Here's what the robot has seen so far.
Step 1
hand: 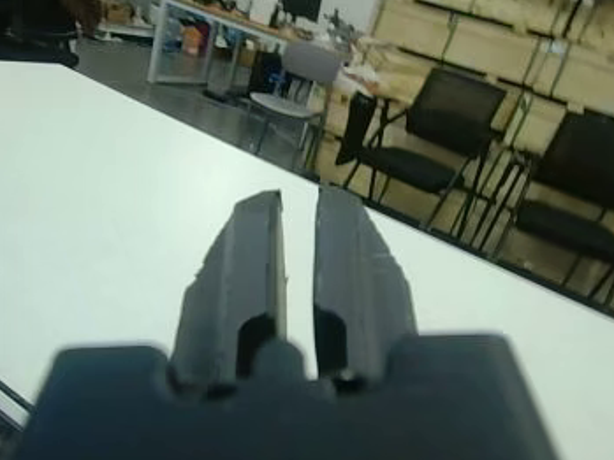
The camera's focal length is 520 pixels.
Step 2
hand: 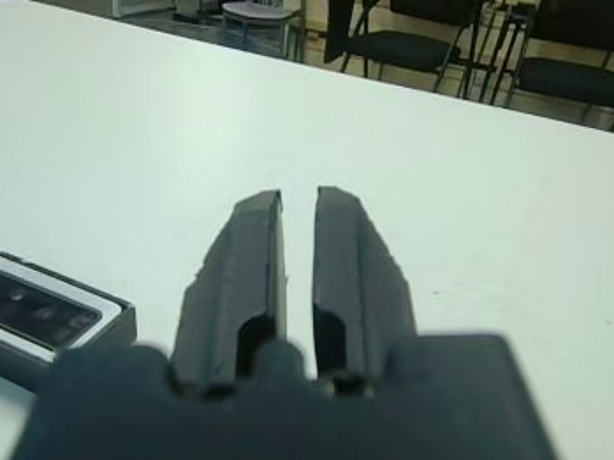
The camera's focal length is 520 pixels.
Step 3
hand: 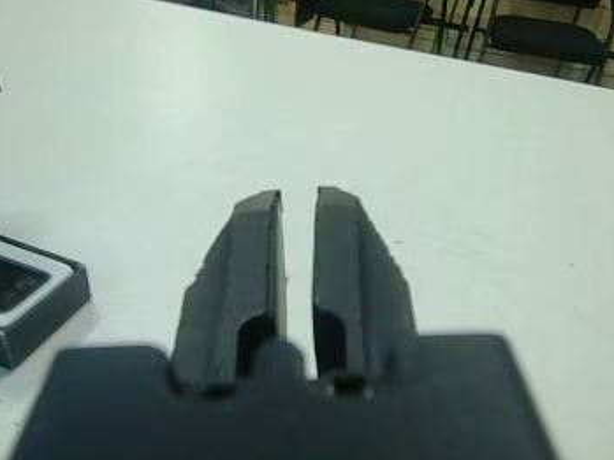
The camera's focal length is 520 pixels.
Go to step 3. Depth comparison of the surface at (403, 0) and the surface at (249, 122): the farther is the surface at (403, 0).
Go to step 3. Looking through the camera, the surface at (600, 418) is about 0.223 m away.
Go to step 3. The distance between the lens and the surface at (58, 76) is 0.467 m.
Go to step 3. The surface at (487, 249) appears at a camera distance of 0.315 m.
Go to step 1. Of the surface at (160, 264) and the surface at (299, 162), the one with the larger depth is the surface at (299, 162).
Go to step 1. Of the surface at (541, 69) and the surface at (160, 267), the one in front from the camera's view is the surface at (160, 267).
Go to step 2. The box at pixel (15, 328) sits 0.223 m from the camera.
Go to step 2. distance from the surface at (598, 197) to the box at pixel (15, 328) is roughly 0.443 m
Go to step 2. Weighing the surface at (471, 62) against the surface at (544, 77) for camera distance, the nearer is the surface at (544, 77).
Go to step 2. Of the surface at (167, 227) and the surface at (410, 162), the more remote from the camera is the surface at (410, 162).
